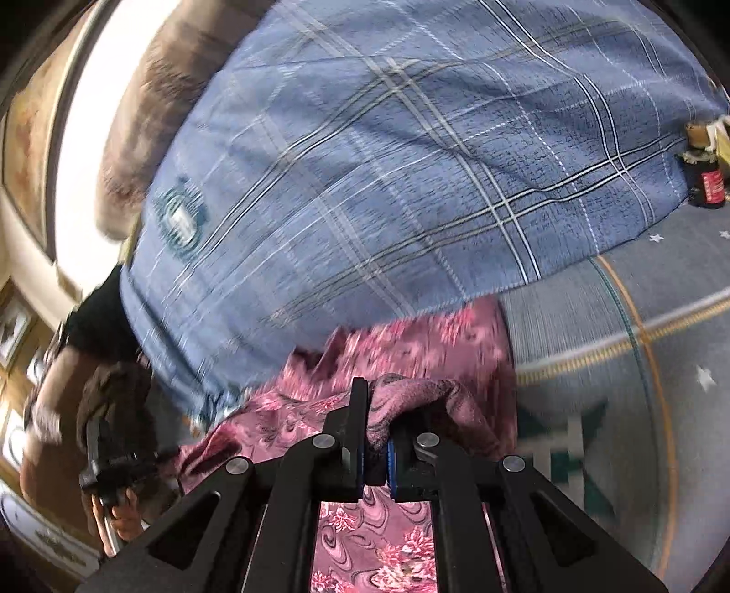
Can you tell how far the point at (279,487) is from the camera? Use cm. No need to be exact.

6 cm.

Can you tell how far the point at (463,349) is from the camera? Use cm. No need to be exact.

23 cm.

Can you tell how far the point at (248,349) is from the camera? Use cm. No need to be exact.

45 cm.

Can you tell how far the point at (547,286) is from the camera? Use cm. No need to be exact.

23 cm.

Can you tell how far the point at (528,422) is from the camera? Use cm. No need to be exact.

16 cm.

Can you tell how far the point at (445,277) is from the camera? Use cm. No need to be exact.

29 cm.

